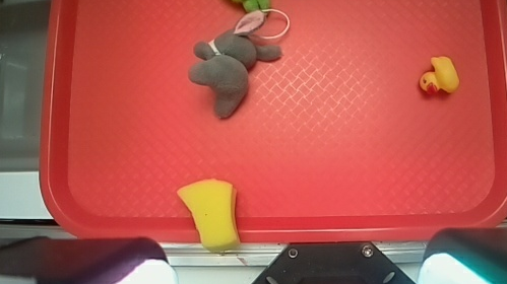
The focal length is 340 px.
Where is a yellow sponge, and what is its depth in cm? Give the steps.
Location: (210, 212)
Endpoints: (204, 179), (215, 251)
Size in the image = √((215 - 204)² + (251 - 179)²) = 73 px
Physical size ≈ 5.6 cm
Distance from the camera = focal length · physical size / size in the image = 340 · 5.6 / 73 = 26.1 cm
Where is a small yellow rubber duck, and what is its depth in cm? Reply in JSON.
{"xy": [440, 76], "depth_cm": 27.3}
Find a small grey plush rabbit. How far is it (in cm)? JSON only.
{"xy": [227, 67], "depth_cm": 25.7}
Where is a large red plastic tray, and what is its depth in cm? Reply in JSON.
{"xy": [463, 24], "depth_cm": 30.0}
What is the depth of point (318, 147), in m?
0.294
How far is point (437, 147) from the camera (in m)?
0.291
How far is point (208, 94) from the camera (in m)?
0.300
